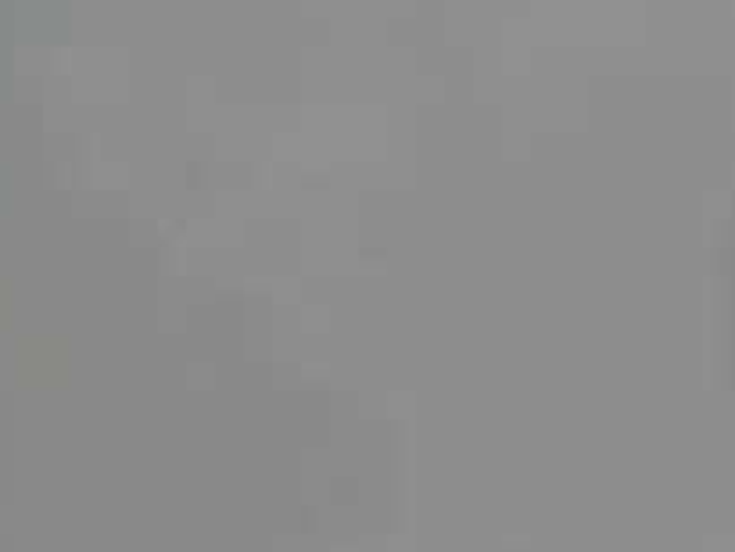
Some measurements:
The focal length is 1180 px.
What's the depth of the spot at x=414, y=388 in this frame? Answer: 697 millimeters
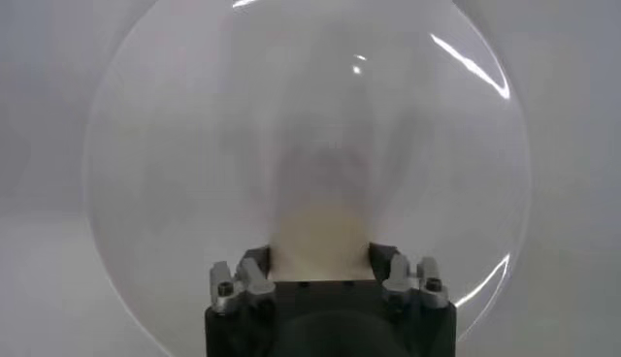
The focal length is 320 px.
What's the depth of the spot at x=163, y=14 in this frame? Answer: 220 millimeters
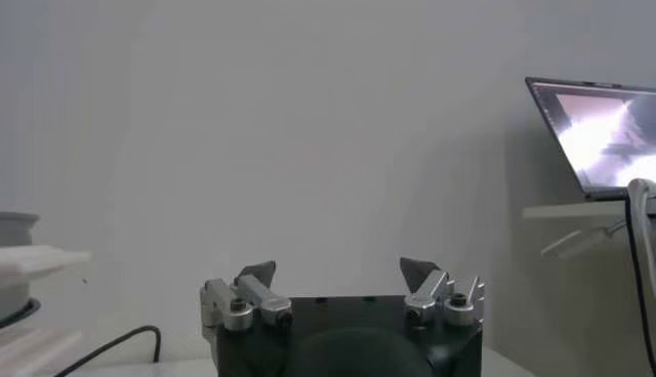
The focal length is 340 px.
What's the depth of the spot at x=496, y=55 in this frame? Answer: 665 millimeters
